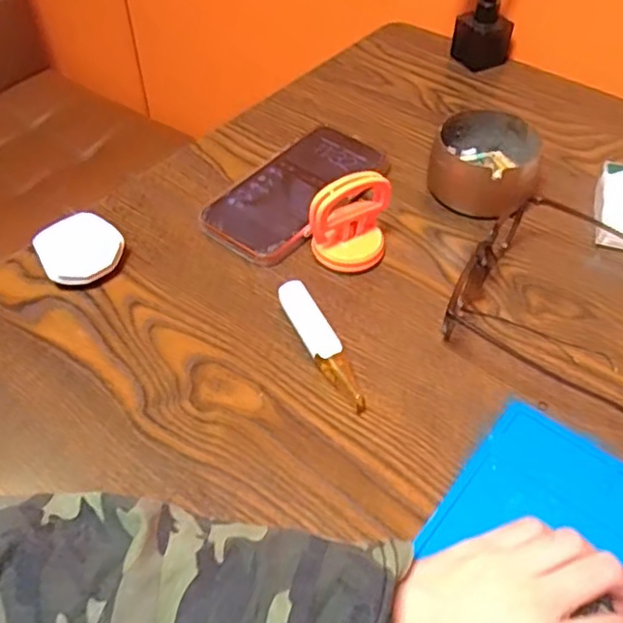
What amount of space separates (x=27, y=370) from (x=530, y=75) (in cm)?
57.6

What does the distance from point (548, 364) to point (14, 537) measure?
32.8 centimetres

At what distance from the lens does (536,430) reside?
39.0 cm

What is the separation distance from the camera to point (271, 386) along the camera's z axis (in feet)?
1.349

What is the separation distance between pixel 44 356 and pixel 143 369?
69mm

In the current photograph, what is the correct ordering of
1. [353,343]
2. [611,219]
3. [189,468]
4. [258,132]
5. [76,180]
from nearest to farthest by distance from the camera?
[189,468]
[353,343]
[611,219]
[258,132]
[76,180]

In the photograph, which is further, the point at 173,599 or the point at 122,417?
the point at 122,417

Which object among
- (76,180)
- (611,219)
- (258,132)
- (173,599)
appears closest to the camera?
(173,599)

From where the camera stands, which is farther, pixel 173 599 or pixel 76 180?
pixel 76 180

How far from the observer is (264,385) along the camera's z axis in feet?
1.350

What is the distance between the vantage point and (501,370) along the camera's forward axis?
42.1 centimetres

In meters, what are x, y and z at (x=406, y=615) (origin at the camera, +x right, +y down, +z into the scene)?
(0.042, 0.135, 0.284)

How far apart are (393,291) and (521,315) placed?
0.302ft

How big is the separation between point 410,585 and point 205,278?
26.8cm

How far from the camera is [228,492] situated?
1.193 feet

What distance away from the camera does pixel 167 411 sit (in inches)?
15.70

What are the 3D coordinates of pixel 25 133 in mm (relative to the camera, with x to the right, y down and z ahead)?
(-509, -318, 1139)

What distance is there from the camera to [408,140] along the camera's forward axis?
1.949 ft

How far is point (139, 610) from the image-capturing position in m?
0.262

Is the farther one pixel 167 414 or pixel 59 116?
pixel 59 116

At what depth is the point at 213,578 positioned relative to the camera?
27.7cm

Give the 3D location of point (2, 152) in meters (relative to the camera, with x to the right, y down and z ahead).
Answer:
(-0.535, -0.275, 1.108)

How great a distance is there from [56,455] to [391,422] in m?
0.201
